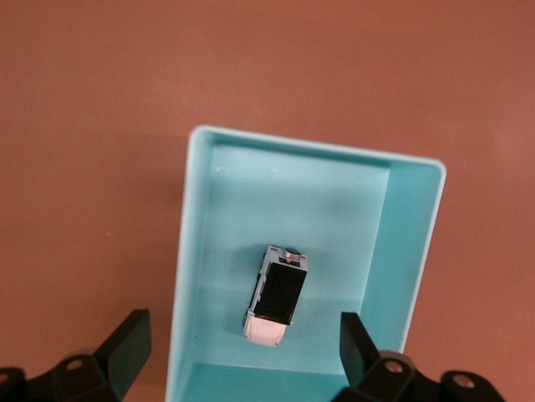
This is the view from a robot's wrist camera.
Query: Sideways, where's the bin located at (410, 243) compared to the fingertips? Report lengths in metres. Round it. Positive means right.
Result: +0.16
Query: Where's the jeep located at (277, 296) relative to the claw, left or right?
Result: right
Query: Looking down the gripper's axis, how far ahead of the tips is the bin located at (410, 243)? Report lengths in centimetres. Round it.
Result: 17
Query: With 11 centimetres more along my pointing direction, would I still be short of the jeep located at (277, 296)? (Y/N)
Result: Y
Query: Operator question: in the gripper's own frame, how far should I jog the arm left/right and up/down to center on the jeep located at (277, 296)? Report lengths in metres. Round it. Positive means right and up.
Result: (+0.02, -0.07)
